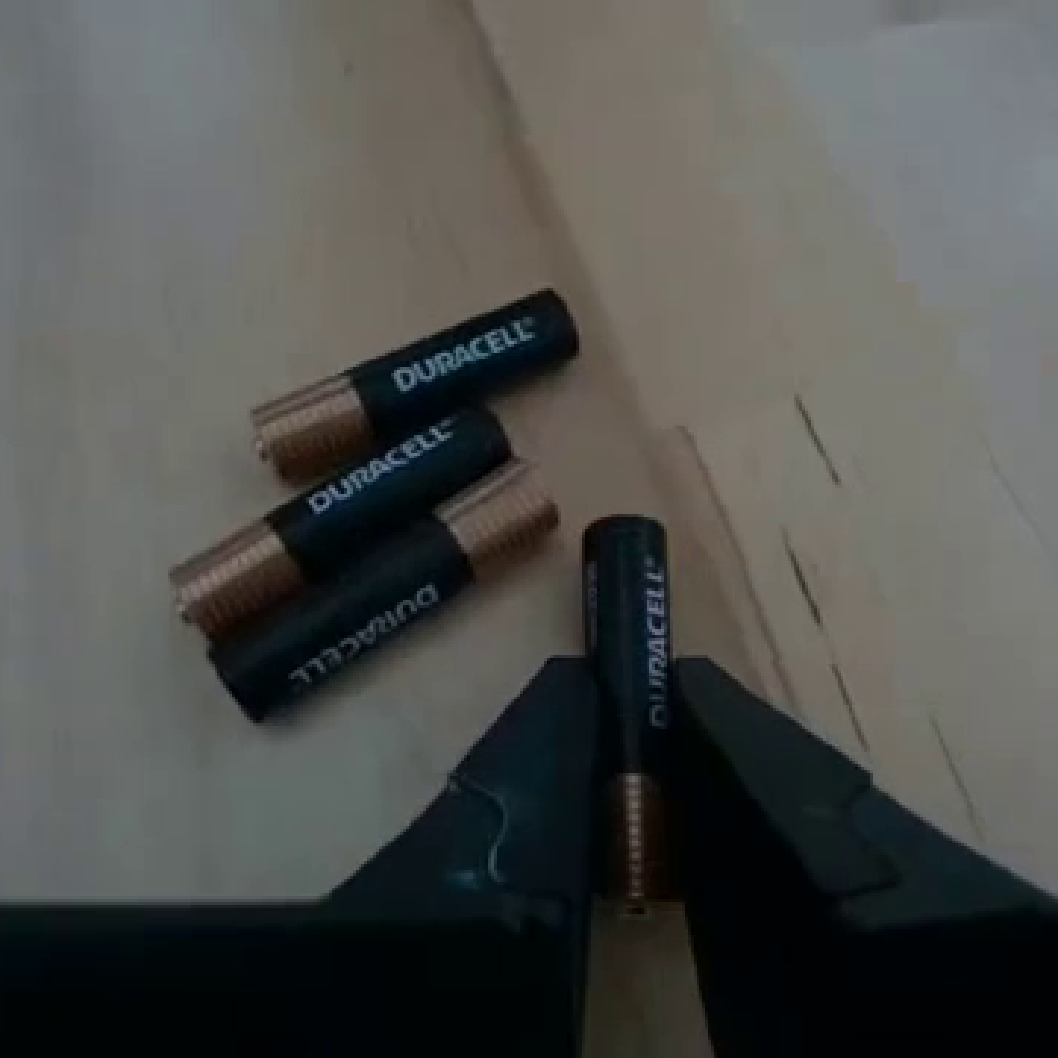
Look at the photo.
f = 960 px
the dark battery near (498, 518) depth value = 0.107 metres.
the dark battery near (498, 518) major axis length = 0.040 metres.
